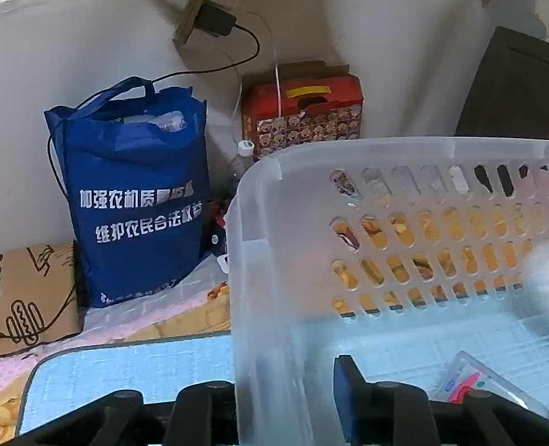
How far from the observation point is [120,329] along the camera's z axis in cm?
65.4

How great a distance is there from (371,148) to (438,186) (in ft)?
0.141

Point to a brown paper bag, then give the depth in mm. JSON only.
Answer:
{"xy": [1, 298], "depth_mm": 643}

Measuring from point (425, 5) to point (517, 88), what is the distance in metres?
0.323

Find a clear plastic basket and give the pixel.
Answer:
[440, 148]

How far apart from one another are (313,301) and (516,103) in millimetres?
995

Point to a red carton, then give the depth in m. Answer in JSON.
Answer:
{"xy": [302, 109], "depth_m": 0.818}

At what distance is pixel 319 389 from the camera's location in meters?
0.208

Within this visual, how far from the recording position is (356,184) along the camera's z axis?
202mm

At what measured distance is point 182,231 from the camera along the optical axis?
703mm

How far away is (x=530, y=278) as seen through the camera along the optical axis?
0.793 ft

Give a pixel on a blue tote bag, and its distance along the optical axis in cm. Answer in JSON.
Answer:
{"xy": [136, 209], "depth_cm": 63.7}

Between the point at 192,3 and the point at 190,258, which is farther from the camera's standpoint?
the point at 190,258

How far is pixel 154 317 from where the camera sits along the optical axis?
66.9 centimetres

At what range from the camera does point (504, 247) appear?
230 mm

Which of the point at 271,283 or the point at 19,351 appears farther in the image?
the point at 19,351

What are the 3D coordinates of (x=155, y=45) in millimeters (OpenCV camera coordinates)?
(-209, -315, 665)

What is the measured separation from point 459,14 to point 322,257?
1.019 meters

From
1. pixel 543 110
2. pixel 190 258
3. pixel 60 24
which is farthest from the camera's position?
pixel 543 110

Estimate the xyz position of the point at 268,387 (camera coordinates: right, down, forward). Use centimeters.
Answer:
(-0.2, 4.2, 10.2)

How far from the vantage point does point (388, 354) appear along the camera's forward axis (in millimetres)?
228

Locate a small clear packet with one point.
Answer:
(473, 380)
